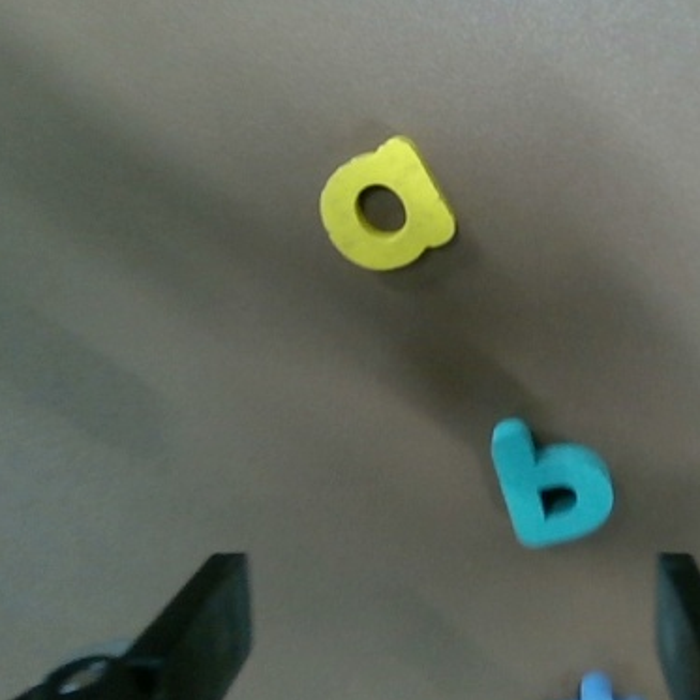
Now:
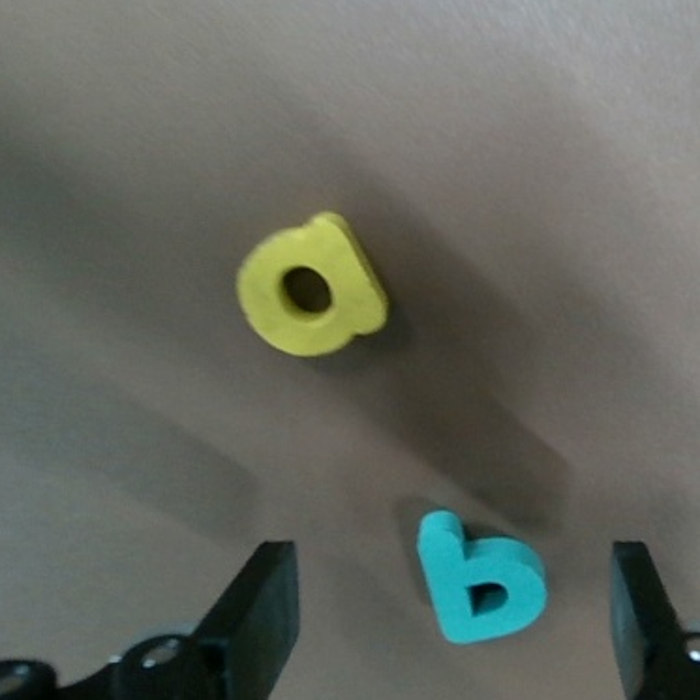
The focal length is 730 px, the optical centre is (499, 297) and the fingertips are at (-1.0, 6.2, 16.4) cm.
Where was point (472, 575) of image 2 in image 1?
[543, 478]
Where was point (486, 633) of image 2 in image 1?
[557, 536]
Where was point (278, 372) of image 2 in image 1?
[357, 287]
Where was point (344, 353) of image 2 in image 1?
[415, 267]
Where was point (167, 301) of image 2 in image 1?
[256, 225]
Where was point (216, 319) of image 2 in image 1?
[298, 240]
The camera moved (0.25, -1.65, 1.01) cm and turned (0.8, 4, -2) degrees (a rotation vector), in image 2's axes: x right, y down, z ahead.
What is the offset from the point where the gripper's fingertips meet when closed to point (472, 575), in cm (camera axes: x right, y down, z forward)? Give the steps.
Match in image 1: (543, 478)
Lens distortion: small
With the camera's turn undone = (543, 478) rotated by (-0.8, -4, 2) degrees = (486, 489)
Disparity in y = 489 - 575 = -86 px
Pixels from centre = 489 - 297 = 192 px
Depth = (focal length × move down - pixels from centre × move ahead) / disparity = (730 × (-1.65) - 192 × 1.01) / (-86) = (-1204.5 - 193.92) / (-86) = -1398.42 / (-86) = 16.3 cm
Right of the camera = (x - centre x) × depth / focal length = (472 - 499) × 16.3 / 730 = -0.6 cm
Down from the camera = (y - centre y) × depth / focal length = (575 - 297) × 16.3 / 730 = 6.2 cm
From the fingertips = (right, down, depth) - fingertips = (-0.6, 6.2, 16.3) - (-1.0, 6.2, 16.4) = (0.4, 0.0, -0.1) cm
Between the fingers? yes
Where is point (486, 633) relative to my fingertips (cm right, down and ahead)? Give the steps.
Match in image 1: (557, 536)
Lens distortion: small
With the camera's turn undone = (557, 536) rotated by (-0.8, -4, 2) degrees = (498, 548)
Disparity in y = 548 - 633 = -85 px
Pixels from centre = 548 - 297 = 251 px
Depth = (focal length × move down - pixels from centre × move ahead) / disparity = (730 × (-1.65) - 251 × 1.01) / (-85) = (-1204.5 - 253.51) / (-85) = -1458.01 / (-85) = 17.2 cm
Right of the camera = (x - centre x) × depth / focal length = (486 - 499) × 17.2 / 730 = -0.3 cm
Down from the camera = (y - centre y) × depth / focal length = (633 - 297) × 17.2 / 730 = 7.9 cm
From the fingertips = (right, down, depth) - fingertips = (-0.3, 7.9, 17.2) - (-1.0, 6.2, 16.4) = (0.7, 1.7, 0.8) cm
Between the fingers? maybe
